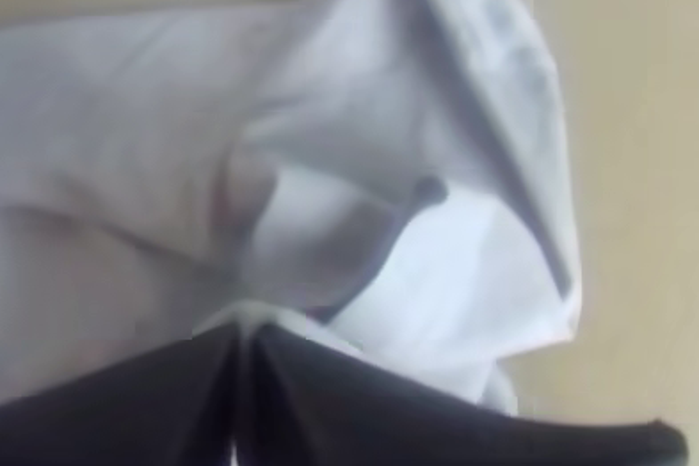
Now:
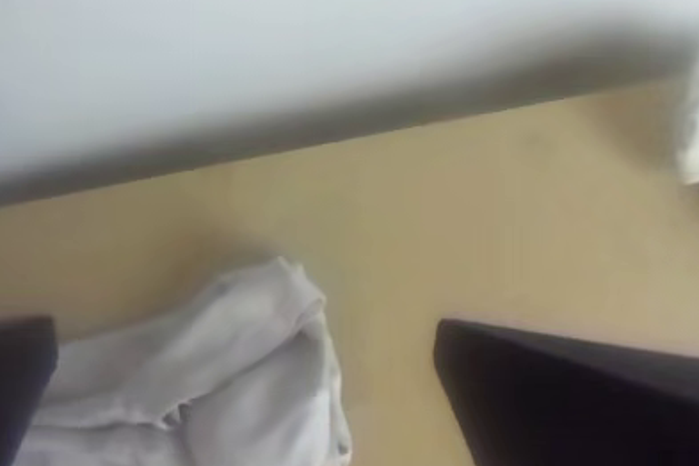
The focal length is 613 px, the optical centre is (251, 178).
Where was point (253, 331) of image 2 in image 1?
[182, 70]
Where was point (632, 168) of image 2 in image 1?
out of view
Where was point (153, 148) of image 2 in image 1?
out of view
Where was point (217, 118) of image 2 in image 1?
out of view
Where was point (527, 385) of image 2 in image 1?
on the gripper
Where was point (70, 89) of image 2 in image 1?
out of view
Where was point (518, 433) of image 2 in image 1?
on the gripper
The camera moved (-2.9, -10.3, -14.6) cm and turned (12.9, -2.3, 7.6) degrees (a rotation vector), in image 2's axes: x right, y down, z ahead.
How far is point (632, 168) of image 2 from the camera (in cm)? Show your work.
Match in image 1: out of view, so can't triangulate
Estimated depth ≈ 41.8 cm
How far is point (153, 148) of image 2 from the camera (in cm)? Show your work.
Match in image 1: out of view, so can't triangulate
Estimated depth ≈ 81.0 cm
